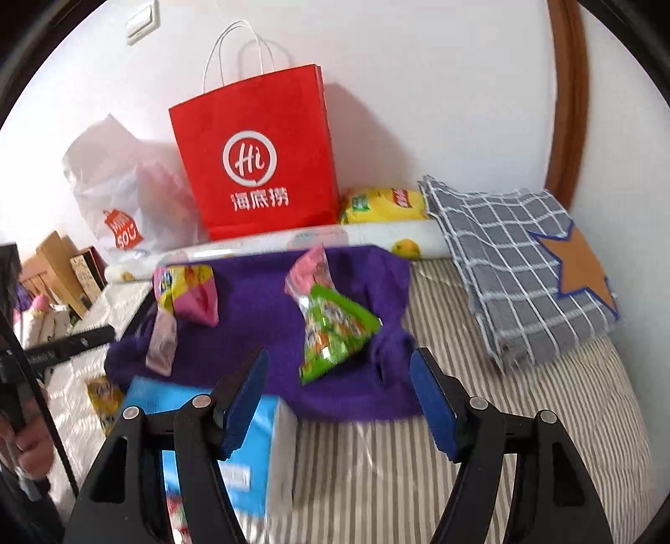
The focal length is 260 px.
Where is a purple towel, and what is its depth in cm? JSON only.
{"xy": [371, 386], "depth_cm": 18.9}
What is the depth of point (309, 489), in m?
0.15
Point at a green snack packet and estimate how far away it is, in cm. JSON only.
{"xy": [338, 325], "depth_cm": 20.8}
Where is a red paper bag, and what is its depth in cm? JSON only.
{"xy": [252, 140], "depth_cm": 29.5}
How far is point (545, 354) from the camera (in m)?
0.19
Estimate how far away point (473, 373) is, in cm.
21.5
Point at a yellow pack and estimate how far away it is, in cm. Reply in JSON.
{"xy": [361, 204], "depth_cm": 39.1}
